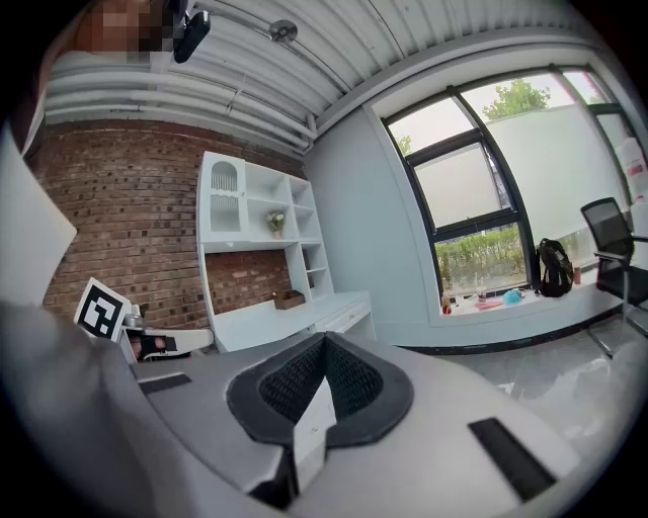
Of pixel (250,275) and pixel (307,167), the lower depth value goes to pixel (250,275).
The straight-line distance between pixel (232,245) and pixel (230,235) is 0.067 meters.
Looking through the camera, pixel (257,148) is about 1.486 meters away.
The camera is separated from pixel (405,338) by 1.252 meters.
Pixel (245,310) and pixel (250,275) sit about 0.290 meters from each other.
Between pixel (232,245) and pixel (245,310), the greater distance from the camera belongs to pixel (245,310).
Pixel (230,235) has a depth from the camera of 0.826 meters.
